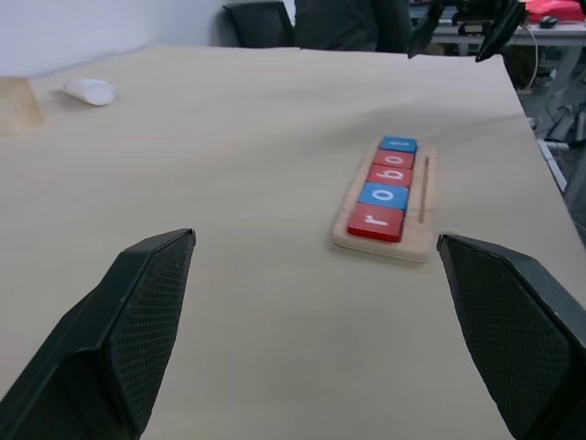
**Question:** the camera and point (374, 265) more than 40 cm apart?
**Answer:** Nope

**Question:** the camera and point (392, 269) more than 50 cm apart?
**Answer:** Nope

**Question:** the camera and point (429, 145) more than 10 cm apart?
**Answer:** Yep

**Question:** the camera and point (138, 49) more than 100 cm apart?
**Answer:** Nope

**Question:** the camera and point (564, 309) more than 3 cm apart?
**Answer:** Yep

**Question:** the camera and point (409, 212) more than 16 cm apart?
**Answer:** Yep

